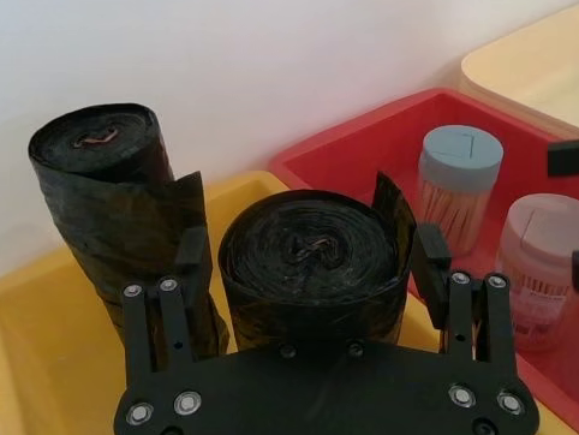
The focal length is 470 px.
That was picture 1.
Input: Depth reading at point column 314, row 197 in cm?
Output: 15.3cm or so.
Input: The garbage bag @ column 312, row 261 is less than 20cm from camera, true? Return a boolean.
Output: True
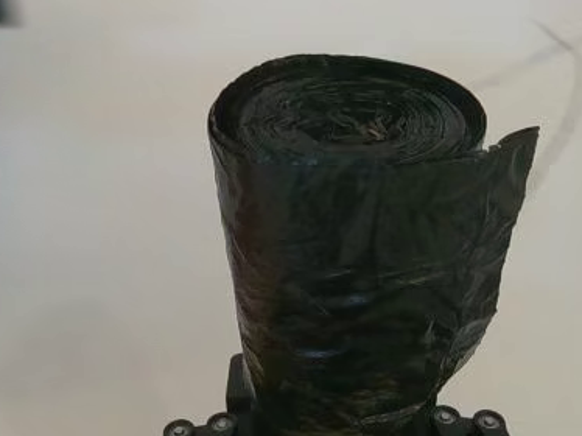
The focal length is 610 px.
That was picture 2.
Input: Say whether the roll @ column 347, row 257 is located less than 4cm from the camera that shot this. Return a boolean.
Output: False
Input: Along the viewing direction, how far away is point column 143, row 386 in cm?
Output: 29.3cm from the camera.
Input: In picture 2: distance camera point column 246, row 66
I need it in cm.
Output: It's roughly 24.3cm from the lens.
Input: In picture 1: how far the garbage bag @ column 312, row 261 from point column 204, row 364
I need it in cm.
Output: Looks like 4.1cm.
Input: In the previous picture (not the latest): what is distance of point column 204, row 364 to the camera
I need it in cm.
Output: About 11.5cm.
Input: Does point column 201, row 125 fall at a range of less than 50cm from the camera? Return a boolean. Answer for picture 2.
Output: True
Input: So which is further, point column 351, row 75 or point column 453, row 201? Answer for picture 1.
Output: Point column 351, row 75, by depth.
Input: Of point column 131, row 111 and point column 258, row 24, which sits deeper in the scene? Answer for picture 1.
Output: Point column 258, row 24 is the more distant one.
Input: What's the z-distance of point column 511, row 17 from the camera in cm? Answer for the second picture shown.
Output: Point column 511, row 17 sits about 22.4cm away.
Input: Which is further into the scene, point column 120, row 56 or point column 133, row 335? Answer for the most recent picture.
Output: Point column 133, row 335 is further.
